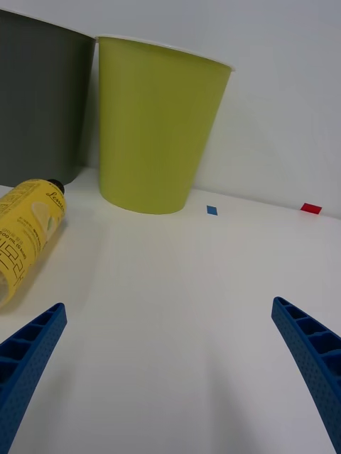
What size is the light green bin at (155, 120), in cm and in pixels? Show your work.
True span ~ 22.7 cm
Edge pixels: (125, 207), (167, 48)
Span in the image = sqrt((167 - 125)**2 + (207 - 48)**2) = 164 px
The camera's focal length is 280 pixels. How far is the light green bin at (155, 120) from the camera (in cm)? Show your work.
Distance = focal length * true span / span in the image = 280 * 22.7 / 164 = 38.8 cm
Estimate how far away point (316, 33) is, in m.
0.470
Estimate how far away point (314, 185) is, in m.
0.601
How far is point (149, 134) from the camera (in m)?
0.382
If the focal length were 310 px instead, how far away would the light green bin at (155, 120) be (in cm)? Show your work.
Distance = focal length * true span / span in the image = 310 * 22.7 / 164 = 42.9 cm
